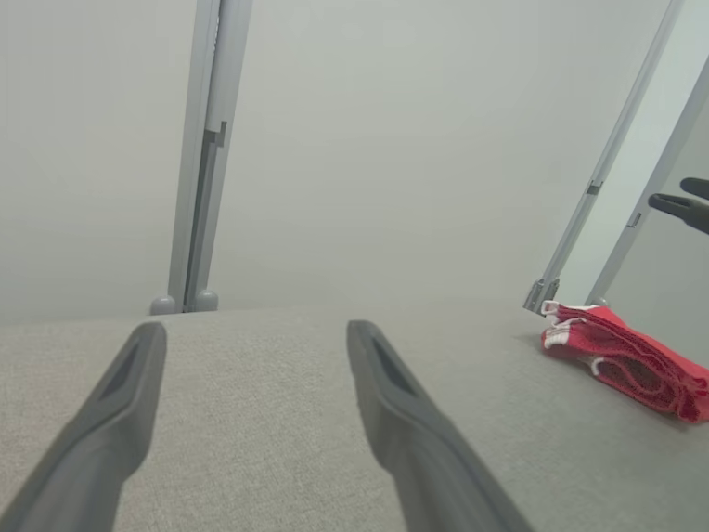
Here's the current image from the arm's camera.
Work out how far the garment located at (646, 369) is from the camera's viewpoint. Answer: Maybe 44.6 centimetres.
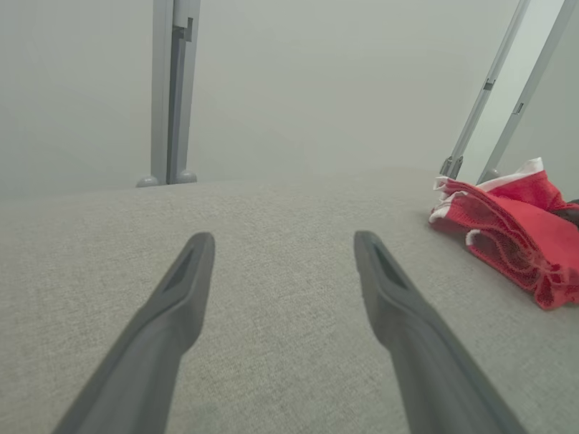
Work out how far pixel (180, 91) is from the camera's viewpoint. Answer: Maybe 57.2 centimetres.
